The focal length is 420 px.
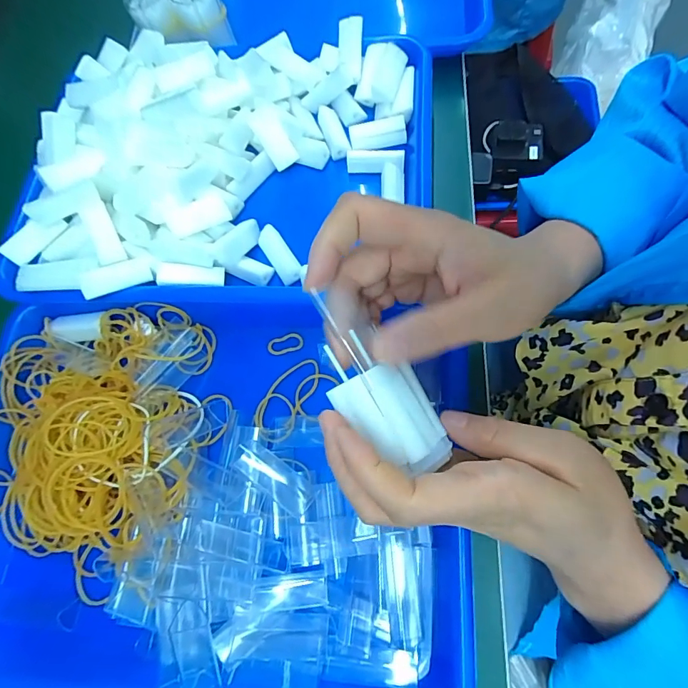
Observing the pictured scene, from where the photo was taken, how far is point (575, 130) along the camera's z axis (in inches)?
25.15

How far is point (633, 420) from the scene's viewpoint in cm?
19.4

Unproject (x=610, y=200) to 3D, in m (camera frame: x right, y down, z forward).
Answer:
(0.149, -0.080, 0.228)

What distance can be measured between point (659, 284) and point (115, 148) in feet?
1.225

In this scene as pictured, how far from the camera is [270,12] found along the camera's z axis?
558mm

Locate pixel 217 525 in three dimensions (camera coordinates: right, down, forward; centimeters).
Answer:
(-7.8, 11.2, 26.2)

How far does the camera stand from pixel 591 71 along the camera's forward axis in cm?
69.7

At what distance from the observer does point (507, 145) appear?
0.614 meters

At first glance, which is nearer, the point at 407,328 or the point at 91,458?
the point at 407,328

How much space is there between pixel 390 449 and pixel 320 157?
0.259m

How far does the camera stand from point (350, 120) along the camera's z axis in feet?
1.174

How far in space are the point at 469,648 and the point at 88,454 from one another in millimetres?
253

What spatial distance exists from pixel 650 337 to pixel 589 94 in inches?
25.70

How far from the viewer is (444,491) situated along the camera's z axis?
0.161 m

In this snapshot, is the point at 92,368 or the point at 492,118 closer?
the point at 92,368

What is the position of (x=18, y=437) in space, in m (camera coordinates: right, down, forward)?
(-0.231, 0.067, 0.311)

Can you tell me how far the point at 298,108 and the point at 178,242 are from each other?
0.158m

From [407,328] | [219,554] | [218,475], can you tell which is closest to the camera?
[407,328]

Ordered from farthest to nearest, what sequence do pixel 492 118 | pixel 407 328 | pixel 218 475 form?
pixel 492 118 > pixel 218 475 > pixel 407 328

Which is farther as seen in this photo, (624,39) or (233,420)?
(624,39)

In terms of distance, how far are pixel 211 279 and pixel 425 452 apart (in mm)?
209

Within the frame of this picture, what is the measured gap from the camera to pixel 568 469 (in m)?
0.171

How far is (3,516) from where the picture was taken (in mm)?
297
